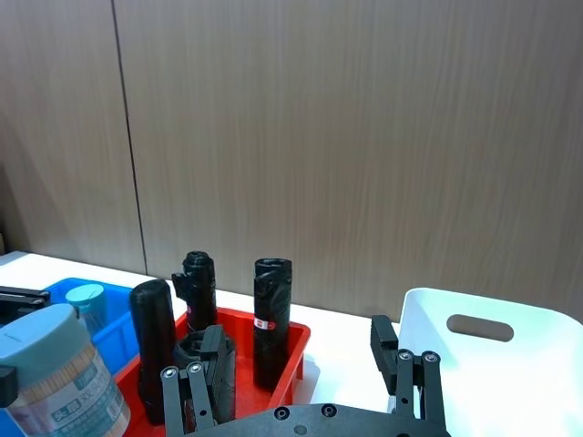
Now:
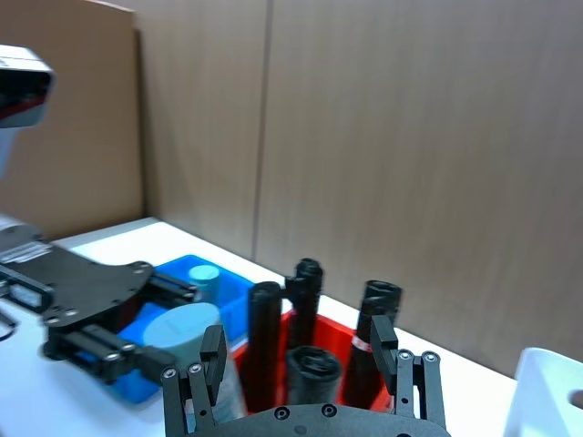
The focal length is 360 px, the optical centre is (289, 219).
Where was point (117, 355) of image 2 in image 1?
out of view
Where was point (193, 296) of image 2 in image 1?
[43, 302]
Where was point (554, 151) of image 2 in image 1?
[398, 114]
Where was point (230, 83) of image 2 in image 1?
[85, 87]
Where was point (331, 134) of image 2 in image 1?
[202, 127]
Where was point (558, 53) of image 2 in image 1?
[384, 29]
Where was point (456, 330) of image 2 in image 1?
[353, 293]
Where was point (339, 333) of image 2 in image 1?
[241, 320]
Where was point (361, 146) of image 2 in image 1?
[233, 134]
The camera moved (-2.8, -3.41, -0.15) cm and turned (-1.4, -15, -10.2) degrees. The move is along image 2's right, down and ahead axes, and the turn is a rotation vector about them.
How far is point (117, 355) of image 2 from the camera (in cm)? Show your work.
In image 1: out of view, so can't triangulate
Estimated depth ≈ 19.4 cm
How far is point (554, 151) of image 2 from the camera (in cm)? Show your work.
In image 1: (398, 114)
Lens distortion: small
Corrected for the turn = (398, 114) rotated by (1.4, 15, 10.2) degrees = (535, 123)
Parallax in y = 123 - 151 = -28 px
Pixels from centre = 123 - 219 = -96 px
Depth = (focal length * move down - pixels from centre * move ahead) / parallax = (360 * (-3.41) - (-96) * (-0.15)) / (-28) = (-1227.6 - 14.4) / (-28) = -1242 / (-28) = 44.4 cm
